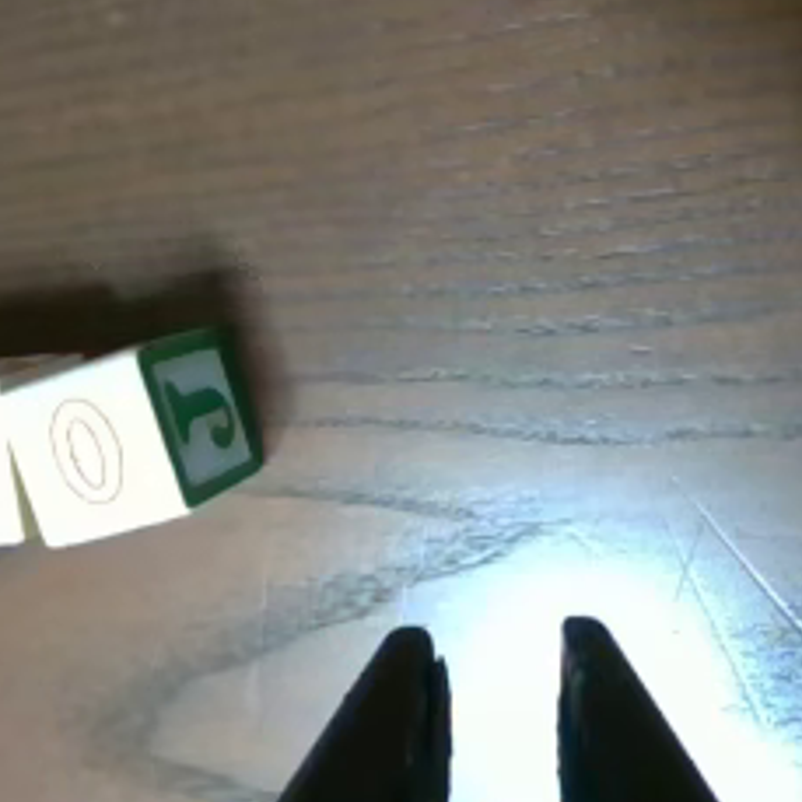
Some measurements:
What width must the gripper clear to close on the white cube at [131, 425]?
29 mm

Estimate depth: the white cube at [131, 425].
193 mm

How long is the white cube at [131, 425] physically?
42 mm

